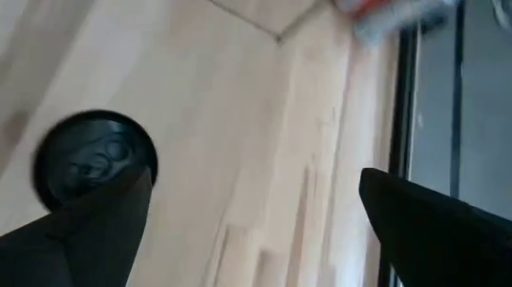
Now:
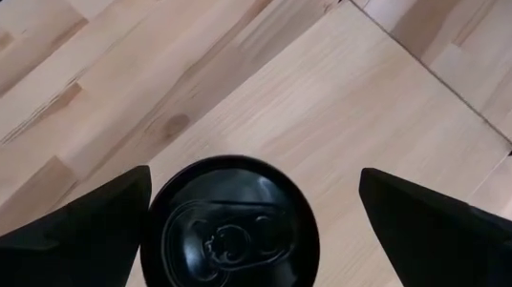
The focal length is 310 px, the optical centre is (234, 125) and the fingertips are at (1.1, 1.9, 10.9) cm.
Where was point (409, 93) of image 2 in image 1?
[203, 24]
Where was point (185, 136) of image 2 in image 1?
[33, 129]
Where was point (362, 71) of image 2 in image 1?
[160, 16]
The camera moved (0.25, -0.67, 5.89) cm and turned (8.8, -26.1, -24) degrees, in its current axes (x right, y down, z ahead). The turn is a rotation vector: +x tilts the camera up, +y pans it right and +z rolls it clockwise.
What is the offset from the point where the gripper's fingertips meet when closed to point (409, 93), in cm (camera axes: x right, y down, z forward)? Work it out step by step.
Same point in image 1: (203, 24)
Lens distortion: small
Corrected for the turn = (203, 24) rotated by (-8.8, 26.1, 24) degrees = (381, 94)
Shift in x = 381 - 409 = -28 px
Pixels from centre = 381 - 234 = 147 px
Depth = (focal length * move right - pixels from centre * move ahead) / shift = (310 * 0.25 - 147 * 5.89) / (-28) = (77.5 - 865.83) / (-28) = -788.33 / (-28) = 28.2 cm
Right of the camera = (x - centre x) * depth / focal length = (409 - 234) * 28.2 / 310 = 15.9 cm
Down from the camera = (y - centre y) * depth / focal length = (93 - 125) * 28.2 / 310 = -2.9 cm
Offset = (right, down, depth) - fingertips = (15.9, -2.9, 28.2) - (1.1, 1.9, 10.9) = (14.8, -4.8, 17.3) cm
Between the fingers? no
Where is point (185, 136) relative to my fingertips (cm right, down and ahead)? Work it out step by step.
Same point in image 1: (33, 129)
Lens distortion: small, but the point shifts too little to triangulate reliably
Depth ≈ 26.4 cm
Right of the camera = (x - centre x) * depth / focal length = (185 - 234) * 26.4 / 310 = -4.2 cm
Down from the camera = (y - centre y) * depth / focal length = (136 - 125) * 26.4 / 310 = 0.9 cm
Offset = (right, down, depth) - fingertips = (-4.2, 0.9, 26.4) - (1.1, 1.9, 10.9) = (-5.3, -1.0, 15.5) cm
Between the fingers? no
